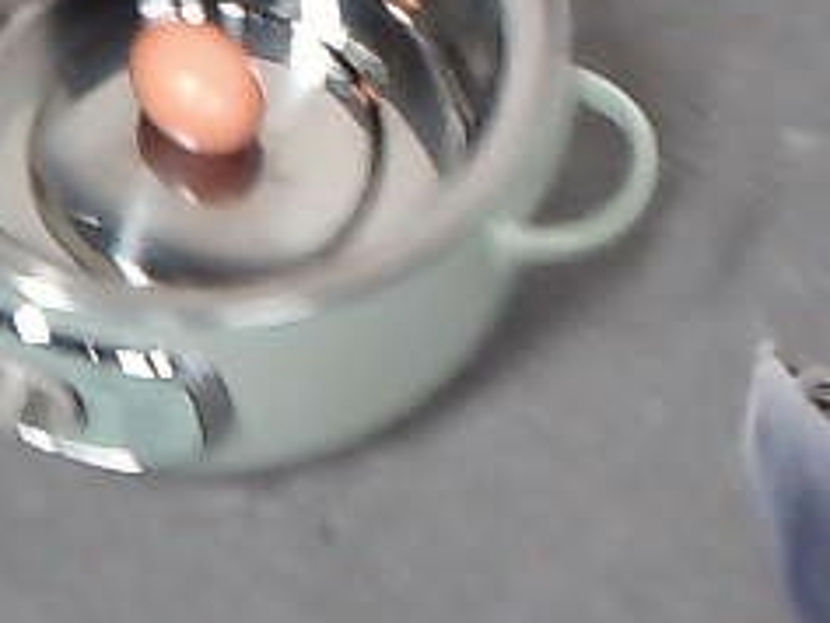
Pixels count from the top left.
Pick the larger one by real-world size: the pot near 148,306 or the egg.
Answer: The pot.
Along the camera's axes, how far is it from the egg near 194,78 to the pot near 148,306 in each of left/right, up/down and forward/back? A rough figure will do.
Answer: Left by 1 cm / down by 7 cm / back by 9 cm.
